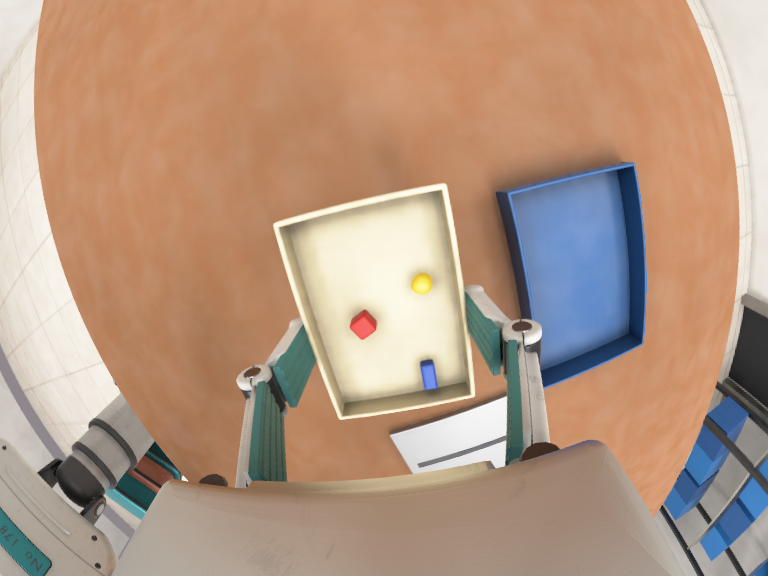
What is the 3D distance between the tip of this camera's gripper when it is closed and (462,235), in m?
0.111

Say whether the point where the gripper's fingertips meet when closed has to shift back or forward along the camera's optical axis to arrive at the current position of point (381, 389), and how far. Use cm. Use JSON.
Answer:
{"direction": "forward", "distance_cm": 2.8}

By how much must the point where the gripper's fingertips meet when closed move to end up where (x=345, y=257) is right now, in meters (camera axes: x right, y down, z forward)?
(-0.023, -0.041, -0.001)

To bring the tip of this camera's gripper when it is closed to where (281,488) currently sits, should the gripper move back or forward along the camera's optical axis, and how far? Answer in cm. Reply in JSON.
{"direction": "back", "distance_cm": 11.7}

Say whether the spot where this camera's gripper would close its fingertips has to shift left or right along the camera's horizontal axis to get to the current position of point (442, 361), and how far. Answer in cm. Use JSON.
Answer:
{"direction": "right", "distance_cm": 3.5}

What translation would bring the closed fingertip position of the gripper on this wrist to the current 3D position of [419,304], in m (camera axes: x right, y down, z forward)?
(0.019, -0.015, 0.008)

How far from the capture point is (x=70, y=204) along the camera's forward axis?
9.03 inches

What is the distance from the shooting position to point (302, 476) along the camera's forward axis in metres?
0.333

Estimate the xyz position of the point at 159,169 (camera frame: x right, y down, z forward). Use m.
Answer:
(-0.210, -0.111, 0.222)

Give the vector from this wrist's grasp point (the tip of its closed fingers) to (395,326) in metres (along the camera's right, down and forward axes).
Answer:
(0.005, -0.001, 0.012)

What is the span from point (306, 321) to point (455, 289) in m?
0.085

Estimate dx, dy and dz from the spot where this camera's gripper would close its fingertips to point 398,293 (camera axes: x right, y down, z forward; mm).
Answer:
(6, -21, 6)

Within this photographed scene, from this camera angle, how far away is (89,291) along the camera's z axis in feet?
0.865

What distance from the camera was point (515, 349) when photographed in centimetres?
10.6

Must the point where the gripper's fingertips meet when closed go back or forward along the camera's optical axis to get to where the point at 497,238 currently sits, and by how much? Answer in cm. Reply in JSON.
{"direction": "forward", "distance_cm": 6.6}

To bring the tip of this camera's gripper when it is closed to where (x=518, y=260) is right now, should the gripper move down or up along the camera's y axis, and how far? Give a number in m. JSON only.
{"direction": "up", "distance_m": 0.045}

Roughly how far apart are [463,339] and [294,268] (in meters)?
0.104

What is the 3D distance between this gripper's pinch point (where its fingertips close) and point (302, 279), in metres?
0.057

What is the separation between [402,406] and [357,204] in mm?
125

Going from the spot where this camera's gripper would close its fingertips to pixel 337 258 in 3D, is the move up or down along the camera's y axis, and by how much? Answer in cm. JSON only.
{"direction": "up", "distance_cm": 4.1}
